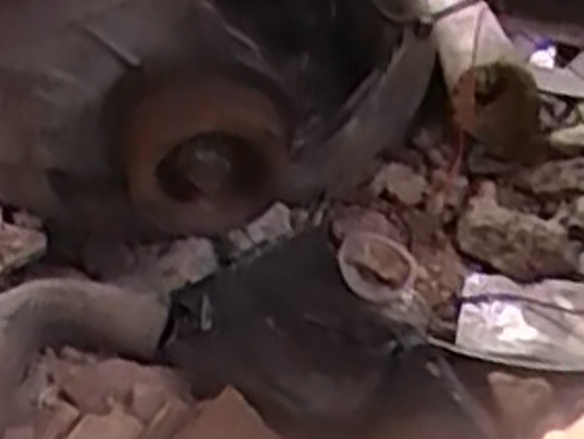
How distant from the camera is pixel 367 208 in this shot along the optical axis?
110.5 cm

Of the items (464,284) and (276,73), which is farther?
(464,284)

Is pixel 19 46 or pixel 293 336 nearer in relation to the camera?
pixel 19 46

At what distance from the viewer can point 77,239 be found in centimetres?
111.9

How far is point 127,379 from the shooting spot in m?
0.973

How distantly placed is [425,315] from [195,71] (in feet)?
0.932

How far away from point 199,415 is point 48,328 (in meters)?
0.154

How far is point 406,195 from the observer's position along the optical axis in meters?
1.143

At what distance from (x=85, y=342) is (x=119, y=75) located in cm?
24.1

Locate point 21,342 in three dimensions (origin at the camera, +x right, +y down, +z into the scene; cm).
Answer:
(-21.2, 9.7, 94.4)

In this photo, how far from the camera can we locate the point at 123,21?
0.862 metres

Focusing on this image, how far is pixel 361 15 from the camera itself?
3.342 ft

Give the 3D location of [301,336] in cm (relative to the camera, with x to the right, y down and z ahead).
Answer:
(0.8, 9.5, 96.5)

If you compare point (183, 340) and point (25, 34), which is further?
point (183, 340)

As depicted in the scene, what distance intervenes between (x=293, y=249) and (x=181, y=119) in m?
0.206

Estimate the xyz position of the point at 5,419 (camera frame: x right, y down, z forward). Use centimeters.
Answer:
(-22.6, 15.8, 95.0)

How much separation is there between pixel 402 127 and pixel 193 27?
14.21 inches

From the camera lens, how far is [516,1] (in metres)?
1.289

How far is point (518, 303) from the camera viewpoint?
38.92 inches

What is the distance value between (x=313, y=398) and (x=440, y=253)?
0.698 feet

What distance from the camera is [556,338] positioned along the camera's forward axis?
38.37 inches
